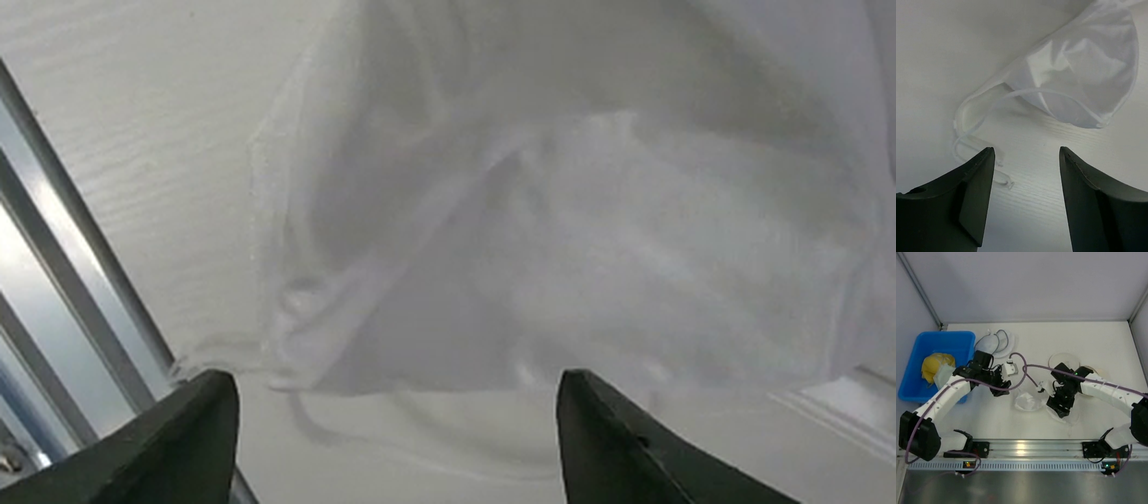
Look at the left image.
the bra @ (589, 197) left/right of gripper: Right.
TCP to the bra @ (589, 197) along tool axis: 56mm.
